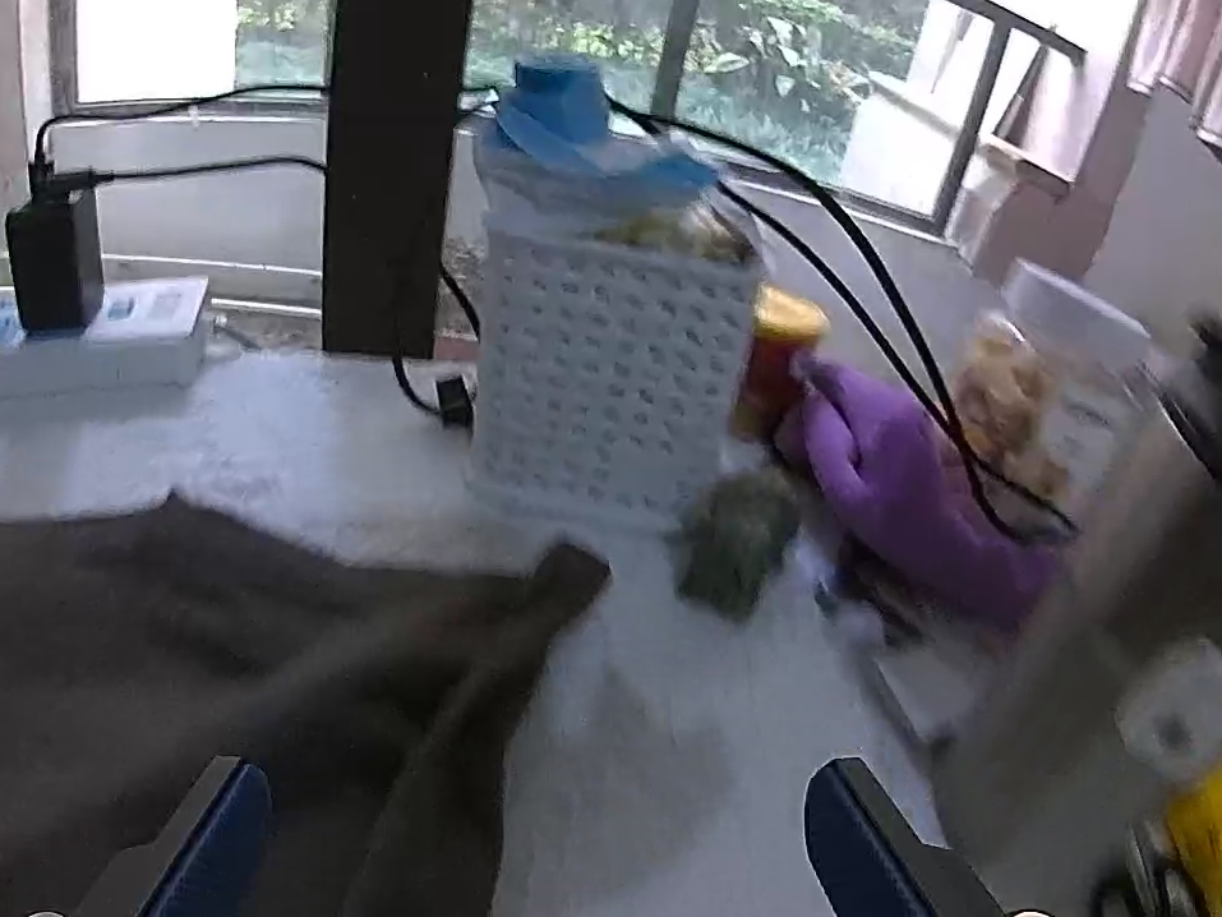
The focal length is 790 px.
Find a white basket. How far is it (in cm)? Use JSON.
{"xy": [612, 355], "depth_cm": 26.4}
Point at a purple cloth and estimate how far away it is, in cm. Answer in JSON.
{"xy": [867, 442], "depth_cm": 28.3}
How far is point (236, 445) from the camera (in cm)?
32.5
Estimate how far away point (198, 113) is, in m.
1.569
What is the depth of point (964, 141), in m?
1.567
